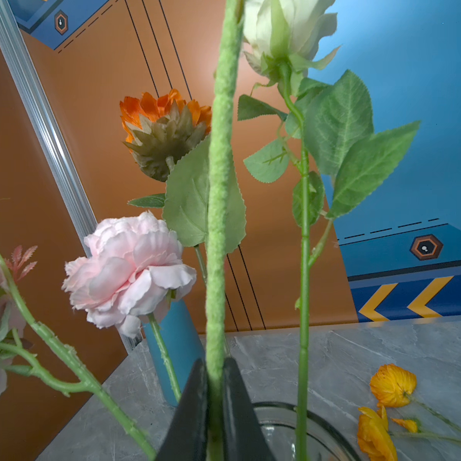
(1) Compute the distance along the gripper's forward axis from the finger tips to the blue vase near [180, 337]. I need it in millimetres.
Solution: Close to 257 millimetres.
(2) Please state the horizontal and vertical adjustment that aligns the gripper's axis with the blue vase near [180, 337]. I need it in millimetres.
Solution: The sideways and vertical offset from the gripper's axis to the blue vase near [180, 337] is 54 millimetres to the left and 281 millimetres down.
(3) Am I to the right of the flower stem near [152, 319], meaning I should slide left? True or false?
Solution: True.
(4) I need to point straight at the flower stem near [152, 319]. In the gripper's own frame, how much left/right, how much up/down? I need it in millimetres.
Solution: The alignment correction needed for the flower stem near [152, 319] in the tool frame is 37 millimetres to the left and 35 millimetres down.
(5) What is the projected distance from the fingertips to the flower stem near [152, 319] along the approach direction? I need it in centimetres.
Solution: About 5.7 centimetres along the axis.
